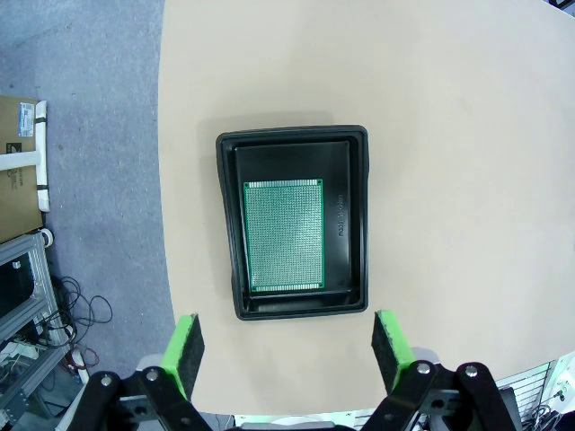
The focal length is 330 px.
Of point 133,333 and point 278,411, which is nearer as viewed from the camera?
point 278,411

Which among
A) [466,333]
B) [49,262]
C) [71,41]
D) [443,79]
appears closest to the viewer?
[443,79]

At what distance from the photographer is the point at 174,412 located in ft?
0.267

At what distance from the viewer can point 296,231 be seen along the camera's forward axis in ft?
1.085

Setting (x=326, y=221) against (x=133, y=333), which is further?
(x=133, y=333)

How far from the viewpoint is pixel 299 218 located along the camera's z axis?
0.328 m

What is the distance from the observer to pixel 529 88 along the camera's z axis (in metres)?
0.306

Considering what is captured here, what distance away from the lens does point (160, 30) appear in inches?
40.46

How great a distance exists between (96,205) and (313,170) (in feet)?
3.909

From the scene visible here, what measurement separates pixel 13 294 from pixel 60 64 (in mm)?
989

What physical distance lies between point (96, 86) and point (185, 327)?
1.324m

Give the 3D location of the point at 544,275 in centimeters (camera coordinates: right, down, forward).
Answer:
(37.7, 8.2, 36.6)

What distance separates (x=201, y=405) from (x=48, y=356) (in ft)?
4.099

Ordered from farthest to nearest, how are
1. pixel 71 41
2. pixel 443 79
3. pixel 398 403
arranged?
pixel 71 41, pixel 443 79, pixel 398 403

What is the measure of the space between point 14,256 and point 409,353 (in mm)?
1420

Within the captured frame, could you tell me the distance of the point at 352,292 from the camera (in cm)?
33.6

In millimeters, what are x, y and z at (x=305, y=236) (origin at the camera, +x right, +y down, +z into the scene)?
(18, 18, 333)

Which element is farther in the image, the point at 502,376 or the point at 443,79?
the point at 502,376

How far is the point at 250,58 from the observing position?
0.959 feet

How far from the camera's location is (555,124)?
317mm

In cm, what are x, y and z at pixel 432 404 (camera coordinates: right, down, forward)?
(4.8, 6.1, 8.7)

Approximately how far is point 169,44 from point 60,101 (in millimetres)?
1199

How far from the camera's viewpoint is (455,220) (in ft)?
1.115
